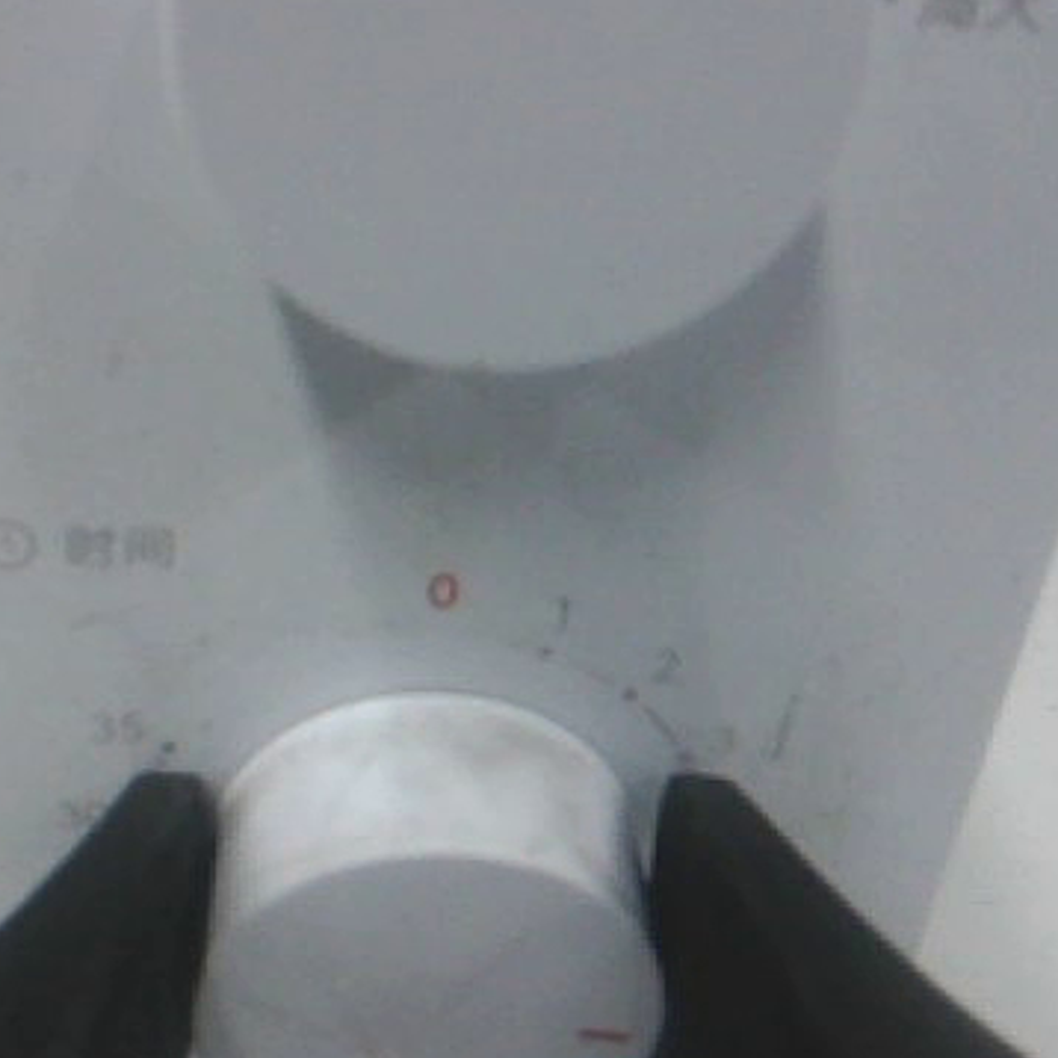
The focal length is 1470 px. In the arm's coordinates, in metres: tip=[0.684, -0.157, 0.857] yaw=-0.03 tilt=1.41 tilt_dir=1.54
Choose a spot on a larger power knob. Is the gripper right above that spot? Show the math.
Larger power knob: pixel (515, 69)
Going straight down, the gripper lands at: (430, 881)
Gap right in the picture ≈ -0.002 m
Gap up in the picture ≈ -0.014 m (measured in the arm's xy plane; from this camera angle, the point appears above the landing spot)
Picture right, in the arm's axes = (cos(yaw), sin(yaw)) = (cos(-0.03), sin(-0.03)) = (1.000, -0.030)
Picture up, in the arm's axes = (-sin(yaw), cos(yaw)) = (0.030, 1.000)
Move = gap right × picture right + gap up × picture up = -0.002 × (1.000, -0.030) + (-0.014) × (0.030, 1.000) = (-0.002, -0.014) m
New position = tip + move = (0.684, -0.157) + (-0.002, -0.014) = (0.682, -0.171) m
Length of the move = √((-0.002)² + (-0.014)²) = 0.014 m
Lined up (within 0.02 m)? 0.014 < 0.02, so yes
